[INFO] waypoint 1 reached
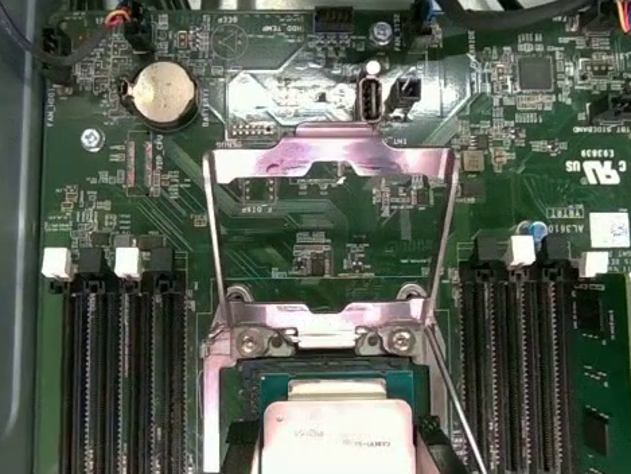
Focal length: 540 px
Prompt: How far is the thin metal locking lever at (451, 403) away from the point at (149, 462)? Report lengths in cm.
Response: around 9.5 cm

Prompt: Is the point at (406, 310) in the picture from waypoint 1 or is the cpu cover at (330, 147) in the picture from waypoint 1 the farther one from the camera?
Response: the point at (406, 310) in the picture from waypoint 1

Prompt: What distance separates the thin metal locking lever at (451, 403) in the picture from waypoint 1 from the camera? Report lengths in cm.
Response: around 16.8 cm

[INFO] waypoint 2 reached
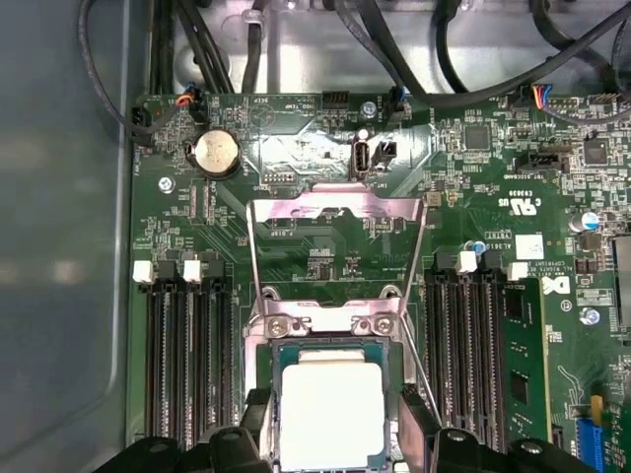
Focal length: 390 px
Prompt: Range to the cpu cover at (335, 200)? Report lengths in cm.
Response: around 18.1 cm

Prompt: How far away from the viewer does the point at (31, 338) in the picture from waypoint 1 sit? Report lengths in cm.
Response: around 16.3 cm

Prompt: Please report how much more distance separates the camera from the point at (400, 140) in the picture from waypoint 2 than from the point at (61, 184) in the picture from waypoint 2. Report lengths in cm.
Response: around 5.3 cm

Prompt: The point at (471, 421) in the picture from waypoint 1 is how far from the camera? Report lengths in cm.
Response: around 16.8 cm

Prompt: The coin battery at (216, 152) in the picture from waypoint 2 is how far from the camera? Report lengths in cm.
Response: around 17.6 cm

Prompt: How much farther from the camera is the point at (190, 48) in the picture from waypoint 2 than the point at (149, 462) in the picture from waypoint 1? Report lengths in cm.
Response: 3.8 cm

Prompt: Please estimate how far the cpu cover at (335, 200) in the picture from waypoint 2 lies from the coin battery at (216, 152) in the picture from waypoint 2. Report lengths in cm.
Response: around 5.8 cm

